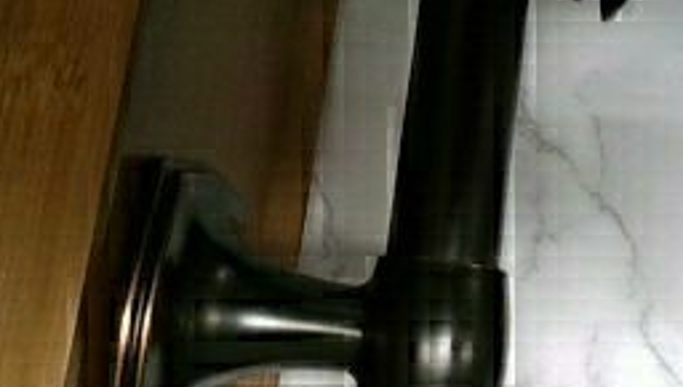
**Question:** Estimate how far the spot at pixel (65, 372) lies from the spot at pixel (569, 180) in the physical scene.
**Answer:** Roughly 6.2 inches

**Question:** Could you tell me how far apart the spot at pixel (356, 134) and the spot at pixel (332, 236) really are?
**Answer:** Roughly 1.2 inches

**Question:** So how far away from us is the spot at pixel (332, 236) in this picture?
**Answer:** Roughly 9.2 inches

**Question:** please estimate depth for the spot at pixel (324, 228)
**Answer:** Roughly 9.3 inches

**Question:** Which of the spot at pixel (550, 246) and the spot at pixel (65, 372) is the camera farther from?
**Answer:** The spot at pixel (550, 246)

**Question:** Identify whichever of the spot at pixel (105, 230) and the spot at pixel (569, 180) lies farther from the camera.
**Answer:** The spot at pixel (569, 180)

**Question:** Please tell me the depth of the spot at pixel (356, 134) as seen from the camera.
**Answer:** Roughly 9.4 inches

